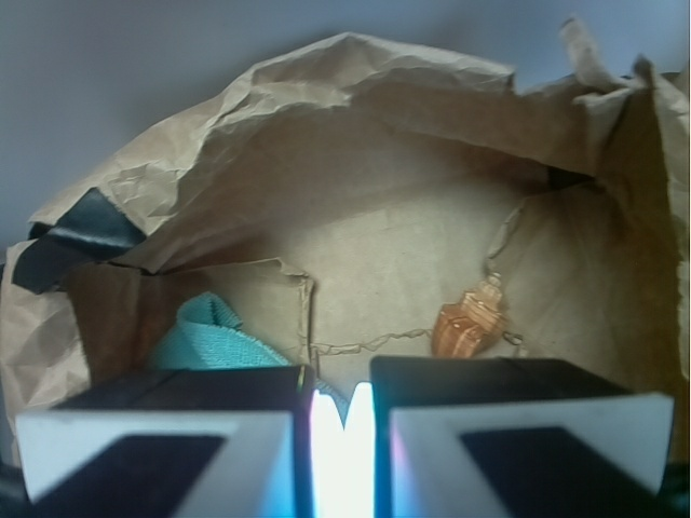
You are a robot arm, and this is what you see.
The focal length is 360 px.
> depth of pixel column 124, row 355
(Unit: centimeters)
18.3 centimeters
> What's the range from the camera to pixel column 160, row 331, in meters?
0.203 meters
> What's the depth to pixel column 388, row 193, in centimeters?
19.7 centimeters
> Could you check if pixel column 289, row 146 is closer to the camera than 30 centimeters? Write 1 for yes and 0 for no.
1
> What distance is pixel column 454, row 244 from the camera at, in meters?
0.193 meters
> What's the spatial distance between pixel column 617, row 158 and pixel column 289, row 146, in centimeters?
13.3 centimeters
